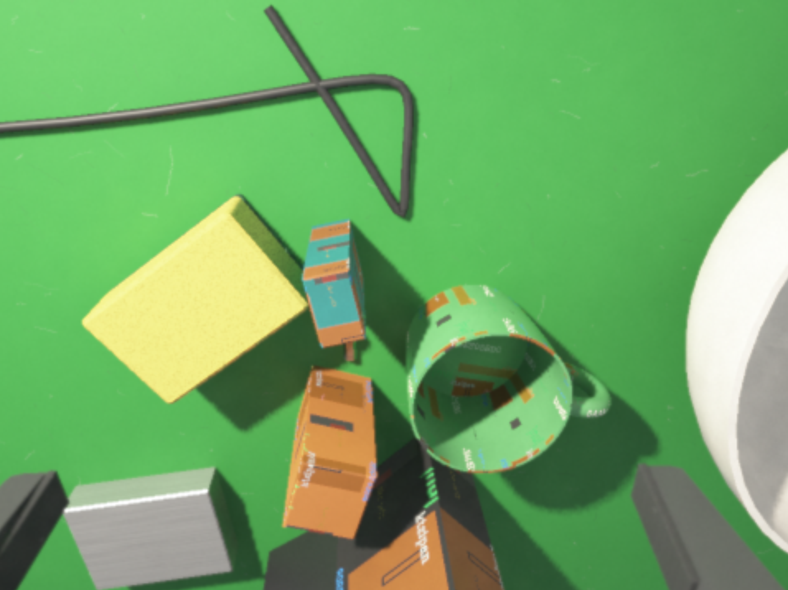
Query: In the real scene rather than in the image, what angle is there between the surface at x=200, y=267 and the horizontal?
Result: 0 deg
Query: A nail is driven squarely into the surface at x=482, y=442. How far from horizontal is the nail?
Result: 2 deg
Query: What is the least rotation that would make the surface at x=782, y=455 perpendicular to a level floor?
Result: 31 deg
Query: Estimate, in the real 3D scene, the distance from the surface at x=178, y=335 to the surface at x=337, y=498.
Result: 0.108 meters
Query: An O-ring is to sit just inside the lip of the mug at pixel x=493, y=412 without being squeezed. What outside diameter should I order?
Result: 0.076 meters
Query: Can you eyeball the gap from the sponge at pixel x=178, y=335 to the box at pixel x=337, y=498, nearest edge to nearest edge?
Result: 0.040 meters
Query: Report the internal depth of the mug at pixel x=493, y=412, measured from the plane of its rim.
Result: 0.066 meters
